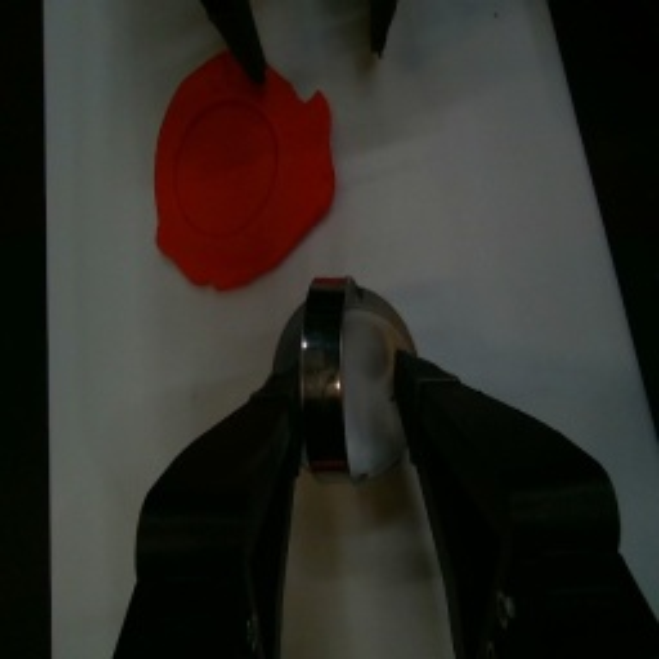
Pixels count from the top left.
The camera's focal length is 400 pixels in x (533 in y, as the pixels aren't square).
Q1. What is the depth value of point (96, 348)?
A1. ~18.8 cm

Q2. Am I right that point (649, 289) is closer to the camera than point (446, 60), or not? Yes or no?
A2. Yes

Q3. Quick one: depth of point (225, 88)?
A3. ~19.1 cm

